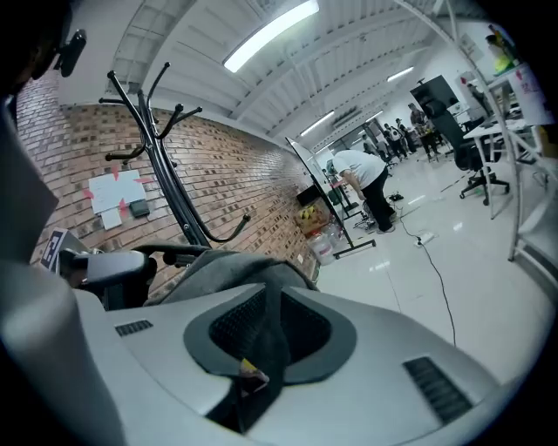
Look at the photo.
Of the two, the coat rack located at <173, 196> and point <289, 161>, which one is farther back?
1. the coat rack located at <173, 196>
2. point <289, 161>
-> 2
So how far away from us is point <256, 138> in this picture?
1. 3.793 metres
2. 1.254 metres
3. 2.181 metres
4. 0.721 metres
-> 3
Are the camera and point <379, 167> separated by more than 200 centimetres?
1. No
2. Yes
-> 1
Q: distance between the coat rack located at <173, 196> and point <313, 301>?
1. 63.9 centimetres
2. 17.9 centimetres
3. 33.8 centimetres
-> 3
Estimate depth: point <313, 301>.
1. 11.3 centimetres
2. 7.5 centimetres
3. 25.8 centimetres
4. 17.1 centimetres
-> 2
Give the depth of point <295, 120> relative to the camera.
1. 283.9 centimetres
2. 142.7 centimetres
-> 1
